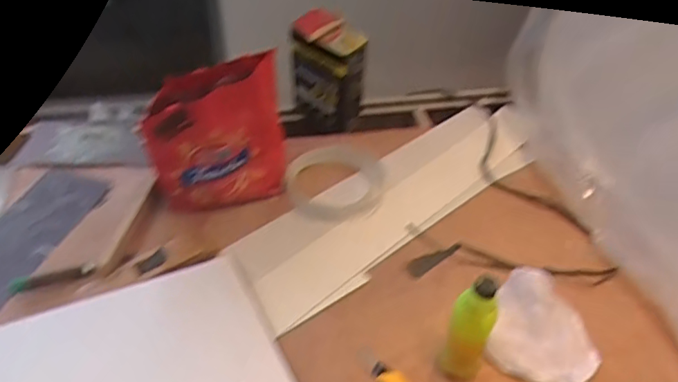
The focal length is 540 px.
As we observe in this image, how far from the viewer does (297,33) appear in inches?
45.74

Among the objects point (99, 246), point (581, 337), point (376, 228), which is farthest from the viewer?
point (376, 228)

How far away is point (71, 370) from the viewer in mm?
769

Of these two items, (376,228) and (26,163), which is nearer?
(376,228)

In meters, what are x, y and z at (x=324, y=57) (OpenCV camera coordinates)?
(-0.030, -0.282, 1.153)

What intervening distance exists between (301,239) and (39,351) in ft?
1.64

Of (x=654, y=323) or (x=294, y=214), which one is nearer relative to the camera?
(x=654, y=323)

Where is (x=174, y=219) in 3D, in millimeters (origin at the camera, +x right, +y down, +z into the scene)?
(-311, 53, 1028)

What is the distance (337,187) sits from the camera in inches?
41.27

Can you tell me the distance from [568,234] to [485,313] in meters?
0.42

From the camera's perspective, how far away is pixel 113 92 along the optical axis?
5.422ft

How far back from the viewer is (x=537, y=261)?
3.740ft

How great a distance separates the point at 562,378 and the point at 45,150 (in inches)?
45.11

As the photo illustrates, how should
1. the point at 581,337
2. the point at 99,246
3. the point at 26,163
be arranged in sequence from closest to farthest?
the point at 581,337
the point at 99,246
the point at 26,163

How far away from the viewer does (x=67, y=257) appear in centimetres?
97.0

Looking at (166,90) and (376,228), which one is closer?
(166,90)

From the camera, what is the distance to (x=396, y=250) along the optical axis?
3.320 feet

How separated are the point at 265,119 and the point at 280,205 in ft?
0.59

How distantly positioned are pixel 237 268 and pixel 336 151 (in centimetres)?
41.4

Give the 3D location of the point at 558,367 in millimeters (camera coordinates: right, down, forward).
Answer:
(334, 269, 828)

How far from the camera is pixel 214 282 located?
878 mm

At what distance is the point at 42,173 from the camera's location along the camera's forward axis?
114.0 cm

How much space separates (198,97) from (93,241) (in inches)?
12.90
